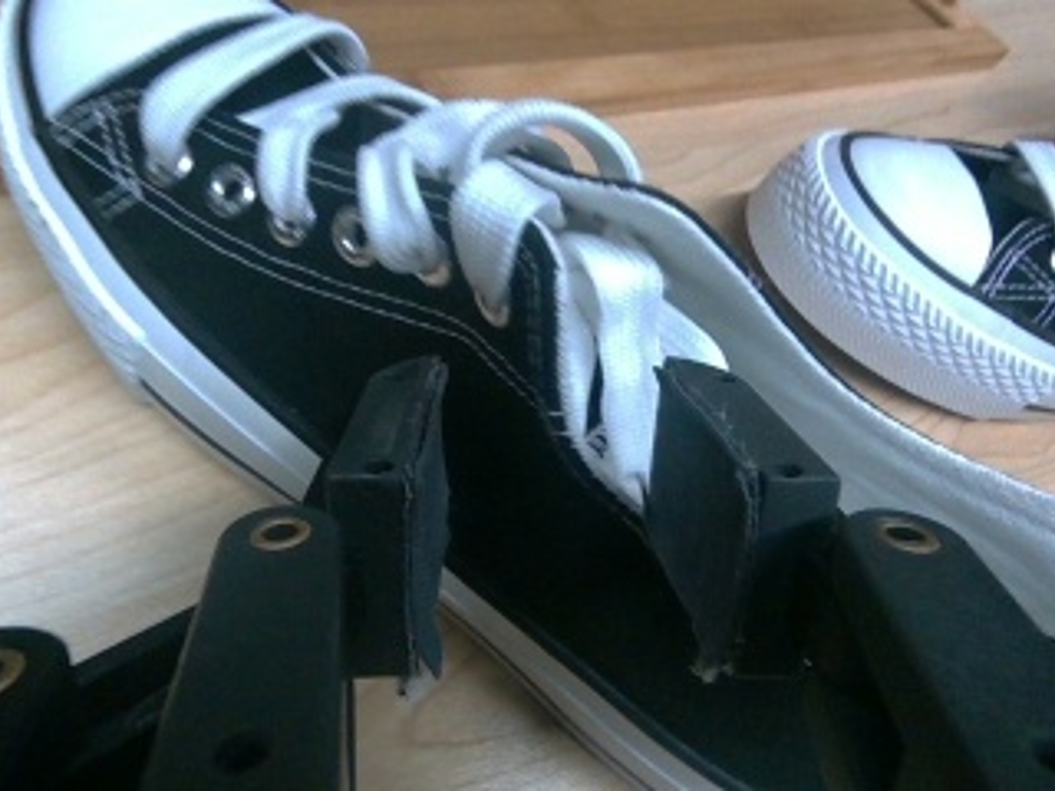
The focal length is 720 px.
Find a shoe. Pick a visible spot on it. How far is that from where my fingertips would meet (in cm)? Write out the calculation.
Where the fingertips would meet: pixel (545, 443), depth ≈ 11.4 cm
Shoe: pixel (977, 262), depth ≈ 18.4 cm
Forward = object depth - fingertip depth = 18.4 - 11.4 = 7.0 cm
Right of the fingertips ≈ 11.8 cm
Down from the fingertips ≈ -4.2 cm
Distance = √(forward² + right² + down²) = √(7.0² + 11.8² + (-4.2)²) = 14.3 cm
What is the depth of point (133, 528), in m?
0.14
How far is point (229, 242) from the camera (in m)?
0.12
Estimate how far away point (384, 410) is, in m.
0.09
